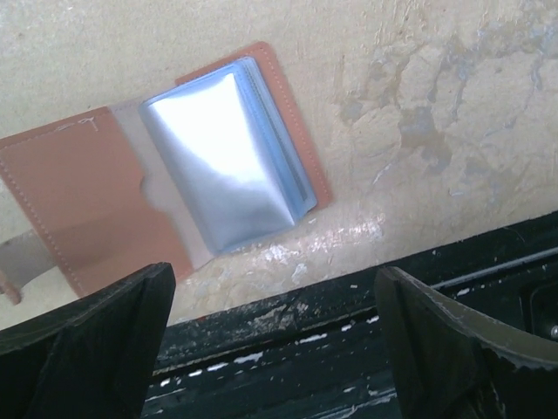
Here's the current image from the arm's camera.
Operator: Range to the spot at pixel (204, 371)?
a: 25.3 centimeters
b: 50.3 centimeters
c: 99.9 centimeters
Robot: a
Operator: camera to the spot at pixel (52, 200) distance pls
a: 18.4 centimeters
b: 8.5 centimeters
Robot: a
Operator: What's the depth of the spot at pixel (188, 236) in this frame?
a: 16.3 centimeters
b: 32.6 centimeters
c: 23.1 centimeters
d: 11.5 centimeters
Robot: c
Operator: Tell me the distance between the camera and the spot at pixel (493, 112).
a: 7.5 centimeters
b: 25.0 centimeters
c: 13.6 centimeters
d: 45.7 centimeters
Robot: b
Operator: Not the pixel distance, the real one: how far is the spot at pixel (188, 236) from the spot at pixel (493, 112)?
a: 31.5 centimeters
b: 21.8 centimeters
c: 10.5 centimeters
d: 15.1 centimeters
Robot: b
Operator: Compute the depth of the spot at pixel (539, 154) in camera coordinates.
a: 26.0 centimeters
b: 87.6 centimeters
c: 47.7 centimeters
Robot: a
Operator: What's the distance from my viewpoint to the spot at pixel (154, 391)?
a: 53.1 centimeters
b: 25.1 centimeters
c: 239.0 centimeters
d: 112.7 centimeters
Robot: b
